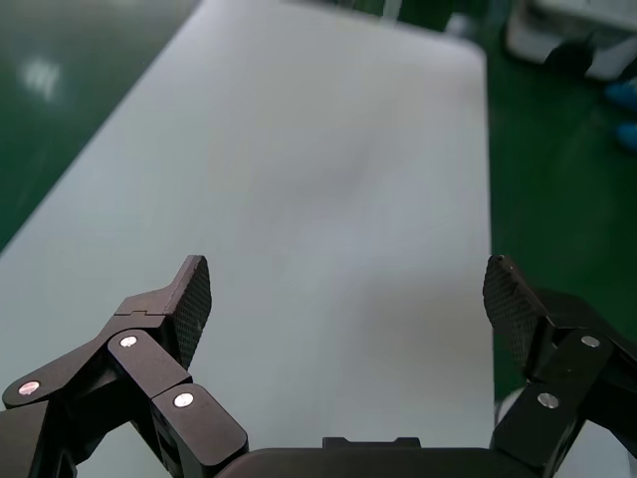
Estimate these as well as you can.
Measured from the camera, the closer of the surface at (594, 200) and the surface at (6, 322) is the surface at (6, 322).
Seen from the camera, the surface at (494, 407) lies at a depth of 48 cm.
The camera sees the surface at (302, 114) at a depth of 66 cm.
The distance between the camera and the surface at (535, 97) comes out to 194 cm.
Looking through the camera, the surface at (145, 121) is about 58 cm away.
